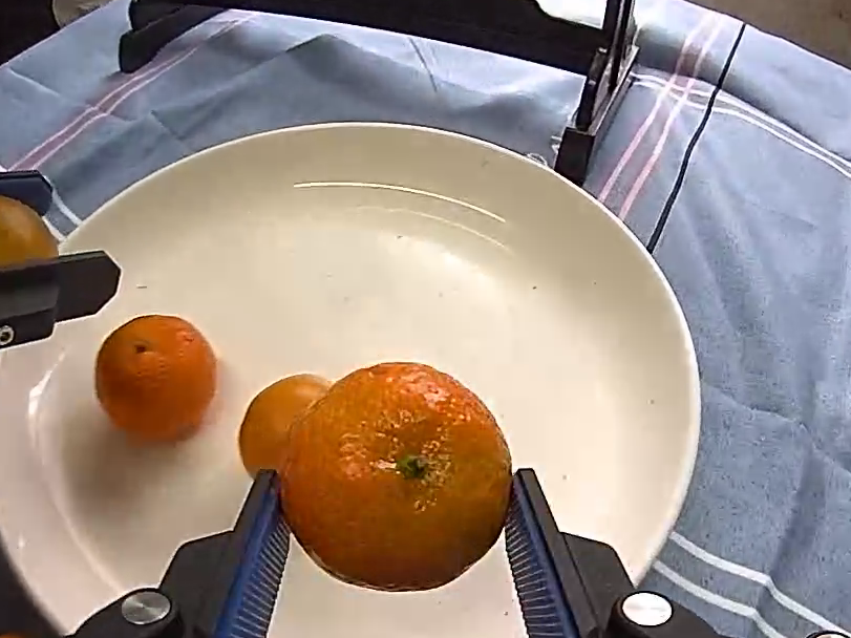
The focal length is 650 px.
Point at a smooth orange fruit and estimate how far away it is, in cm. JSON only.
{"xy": [397, 468], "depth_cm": 10.2}
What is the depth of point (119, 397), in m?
0.202
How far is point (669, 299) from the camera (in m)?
0.220
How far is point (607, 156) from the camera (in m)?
0.340
